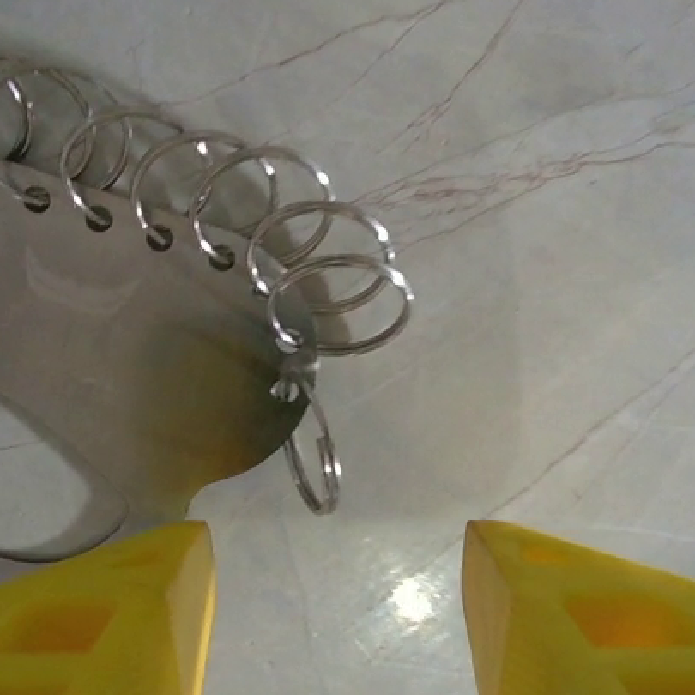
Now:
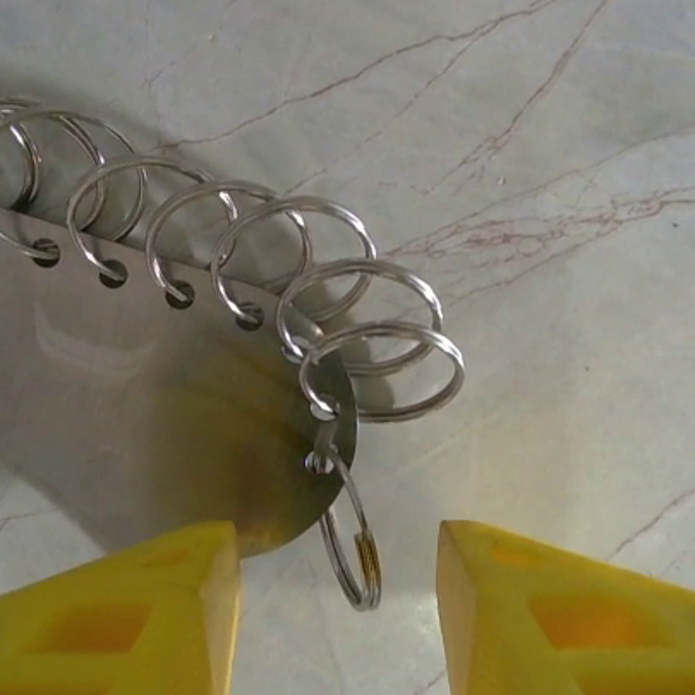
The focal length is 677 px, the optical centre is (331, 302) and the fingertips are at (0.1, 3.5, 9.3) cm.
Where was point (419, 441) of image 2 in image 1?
[373, 374]
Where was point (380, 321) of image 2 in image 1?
[338, 254]
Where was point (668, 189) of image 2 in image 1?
[585, 152]
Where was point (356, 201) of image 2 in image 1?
[316, 157]
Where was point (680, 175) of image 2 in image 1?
[595, 140]
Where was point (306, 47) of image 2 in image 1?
[273, 22]
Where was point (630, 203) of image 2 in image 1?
[554, 163]
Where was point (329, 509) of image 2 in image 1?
[292, 434]
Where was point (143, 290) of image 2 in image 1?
[126, 234]
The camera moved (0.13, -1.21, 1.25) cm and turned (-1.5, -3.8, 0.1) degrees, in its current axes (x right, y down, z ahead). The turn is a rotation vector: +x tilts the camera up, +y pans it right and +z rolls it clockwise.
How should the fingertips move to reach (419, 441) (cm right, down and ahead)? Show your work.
In image 1: (373, 374)
Lens distortion: small
With the camera's turn undone = (373, 374) rotated by (1.5, 3.8, -0.1) degrees = (418, 356)
Shift in y = 356 - 441 = -85 px
Pixels from centre = 356 - 302 = 54 px
Depth = (focal length * move down - pixels from centre * move ahead) / shift = (677 * (-1.21) - 54 * 1.25) / (-85) = (-819.17 - 67.5) / (-85) = -886.67 / (-85) = 10.4 cm
Right of the camera = (x - centre x) * depth / focal length = (419 - 331) * 10.4 / 677 = 1.4 cm
Down from the camera = (y - centre y) * depth / focal length = (441 - 302) * 10.4 / 677 = 2.1 cm
From the fingertips = (right, down, depth) - fingertips = (1.4, 2.1, 10.4) - (0.1, 3.5, 9.3) = (1.3, -1.4, 1.1) cm
Between the fingers? no
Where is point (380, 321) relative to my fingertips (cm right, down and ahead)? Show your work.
In image 1: (338, 254)
Lens distortion: small
With the camera's turn undone = (338, 254) rotated by (1.5, 3.8, -0.1) degrees = (383, 236)
Shift in y = 236 - 321 = -85 px
Pixels from centre = 236 - 302 = -66 px
Depth = (focal length * move down - pixels from centre * move ahead) / shift = (677 * (-1.21) - (-66) * 1.25) / (-85) = (-819.17 - (-82.5)) / (-85) = -736.67 / (-85) = 8.7 cm
Right of the camera = (x - centre x) * depth / focal length = (380 - 331) * 8.7 / 677 = 0.6 cm
Down from the camera = (y - centre y) * depth / focal length = (321 - 302) * 8.7 / 677 = 0.2 cm
From the fingertips = (right, down, depth) - fingertips = (0.6, 0.2, 8.7) - (0.1, 3.5, 9.3) = (0.5, -3.3, -0.6) cm
Between the fingers? no
